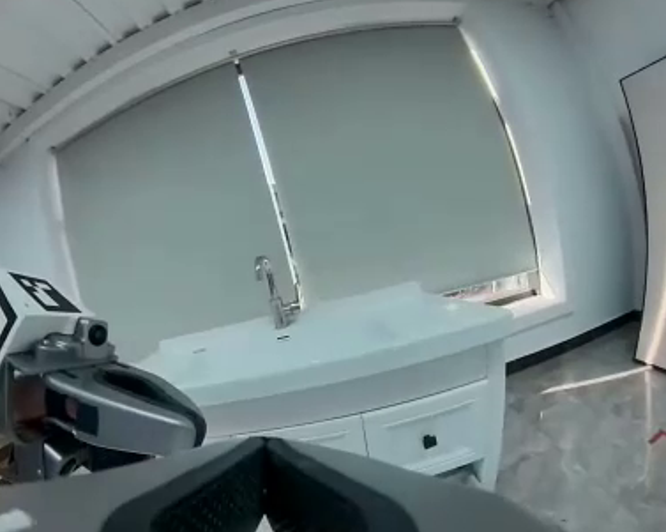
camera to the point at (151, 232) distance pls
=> about 1.6 meters
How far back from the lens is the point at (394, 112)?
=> about 1.8 meters
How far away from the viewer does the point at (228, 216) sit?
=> about 1.7 meters
